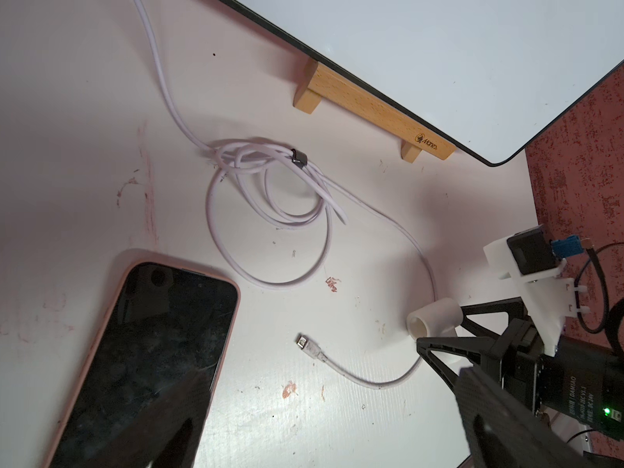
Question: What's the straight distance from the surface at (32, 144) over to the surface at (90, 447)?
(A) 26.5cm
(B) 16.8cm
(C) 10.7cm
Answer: (B) 16.8cm

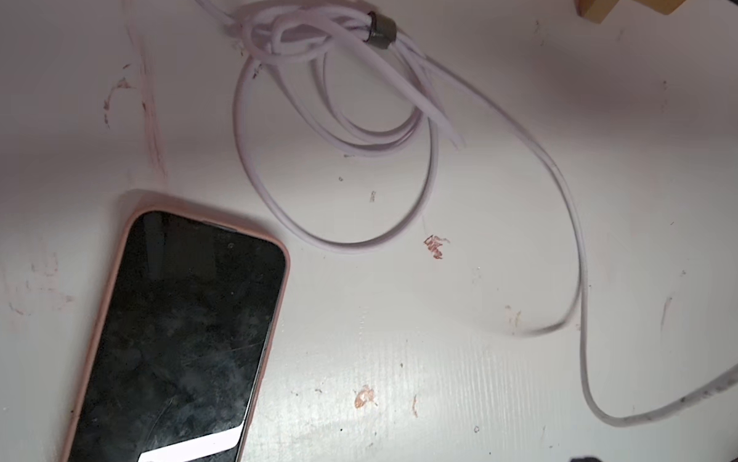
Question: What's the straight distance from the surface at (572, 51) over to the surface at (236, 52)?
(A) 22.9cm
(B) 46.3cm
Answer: (A) 22.9cm

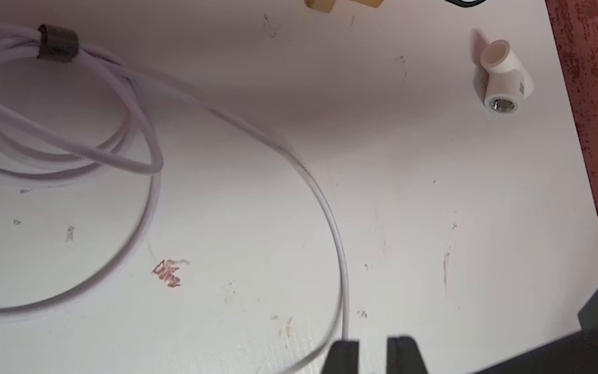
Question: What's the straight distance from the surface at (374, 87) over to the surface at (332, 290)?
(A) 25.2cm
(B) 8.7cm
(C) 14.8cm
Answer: (C) 14.8cm

